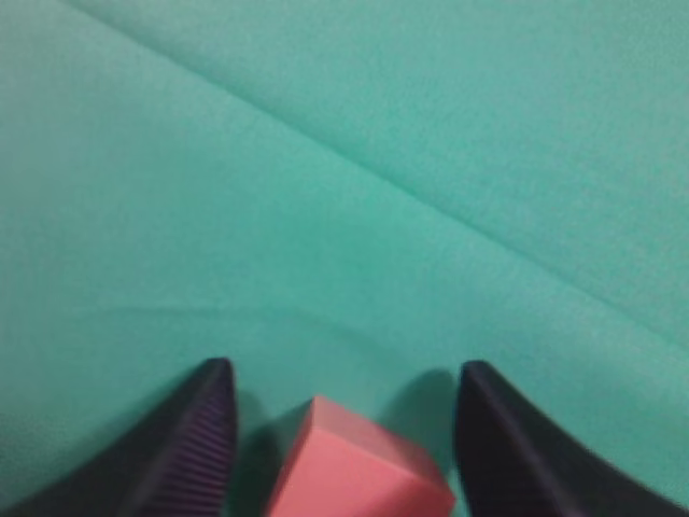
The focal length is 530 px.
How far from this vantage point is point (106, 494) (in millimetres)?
68

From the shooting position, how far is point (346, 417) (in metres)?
0.12

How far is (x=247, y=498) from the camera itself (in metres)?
0.13

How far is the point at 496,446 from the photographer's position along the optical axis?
0.08m

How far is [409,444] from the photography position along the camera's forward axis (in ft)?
0.41

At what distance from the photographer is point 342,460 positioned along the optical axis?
0.11 m

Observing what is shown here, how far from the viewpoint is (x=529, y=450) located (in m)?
0.08

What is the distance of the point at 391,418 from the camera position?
0.426ft

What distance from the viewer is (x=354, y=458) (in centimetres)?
11.2
